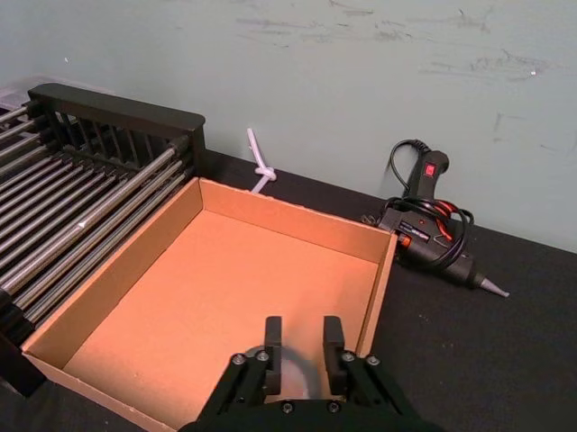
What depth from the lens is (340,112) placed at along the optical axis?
0.369m

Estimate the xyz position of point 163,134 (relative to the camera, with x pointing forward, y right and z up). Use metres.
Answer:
(0.341, -0.122, 0.084)

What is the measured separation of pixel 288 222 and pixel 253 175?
11.3 centimetres

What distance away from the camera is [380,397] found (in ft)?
0.450

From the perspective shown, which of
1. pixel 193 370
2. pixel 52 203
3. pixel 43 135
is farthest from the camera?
pixel 43 135

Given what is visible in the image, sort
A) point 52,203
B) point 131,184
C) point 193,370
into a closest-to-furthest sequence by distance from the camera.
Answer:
point 193,370
point 131,184
point 52,203

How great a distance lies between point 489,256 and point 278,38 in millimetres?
299

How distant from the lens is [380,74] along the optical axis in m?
0.330

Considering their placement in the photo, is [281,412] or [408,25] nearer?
[281,412]

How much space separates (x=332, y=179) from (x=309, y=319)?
192mm

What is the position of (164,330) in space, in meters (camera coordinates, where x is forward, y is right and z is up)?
(0.272, -0.097, -0.084)

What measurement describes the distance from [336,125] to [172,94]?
0.702ft

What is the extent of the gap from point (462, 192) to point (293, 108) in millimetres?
201

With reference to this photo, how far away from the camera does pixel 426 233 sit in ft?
1.042

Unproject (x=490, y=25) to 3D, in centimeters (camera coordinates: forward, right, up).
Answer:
(27.6, 15.8, 15.4)

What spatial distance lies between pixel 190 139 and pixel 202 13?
0.459 feet

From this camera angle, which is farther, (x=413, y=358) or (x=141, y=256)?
(x=141, y=256)

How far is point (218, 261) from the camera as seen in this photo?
325 millimetres

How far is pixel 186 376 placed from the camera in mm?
246

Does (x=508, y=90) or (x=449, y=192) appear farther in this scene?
(x=449, y=192)

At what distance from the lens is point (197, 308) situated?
28.7cm

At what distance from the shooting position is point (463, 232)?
314 mm

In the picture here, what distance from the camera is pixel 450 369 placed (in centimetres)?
25.8
